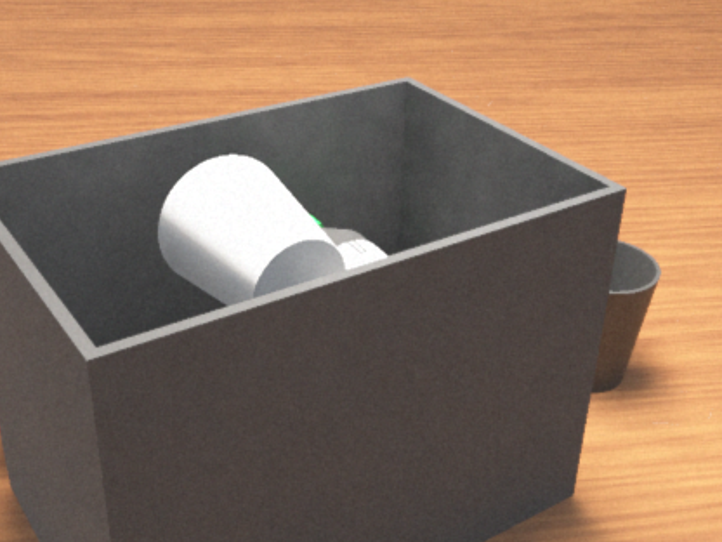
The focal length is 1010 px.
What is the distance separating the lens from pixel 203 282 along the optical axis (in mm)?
566

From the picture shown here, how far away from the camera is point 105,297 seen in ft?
2.023

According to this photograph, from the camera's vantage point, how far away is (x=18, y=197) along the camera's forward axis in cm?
55.6

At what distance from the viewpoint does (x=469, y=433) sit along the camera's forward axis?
1.827 feet

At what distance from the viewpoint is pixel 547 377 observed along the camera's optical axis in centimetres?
57.6

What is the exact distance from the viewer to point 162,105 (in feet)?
3.988

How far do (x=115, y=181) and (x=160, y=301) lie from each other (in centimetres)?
9.1

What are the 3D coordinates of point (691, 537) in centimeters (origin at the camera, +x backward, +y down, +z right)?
(-62.2, 16.4, 20.4)

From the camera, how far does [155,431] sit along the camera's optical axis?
42.9cm

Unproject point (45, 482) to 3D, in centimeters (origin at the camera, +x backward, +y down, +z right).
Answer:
(-53.6, 11.1, -16.6)

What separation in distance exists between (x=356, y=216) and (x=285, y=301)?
0.272 meters

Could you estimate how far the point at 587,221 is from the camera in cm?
53.3

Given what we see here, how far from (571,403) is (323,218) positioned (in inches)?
8.20

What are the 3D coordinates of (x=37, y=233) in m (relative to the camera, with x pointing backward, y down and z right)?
(-0.572, -0.021, -0.183)

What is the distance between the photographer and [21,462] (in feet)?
1.922

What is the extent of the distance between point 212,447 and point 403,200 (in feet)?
1.016
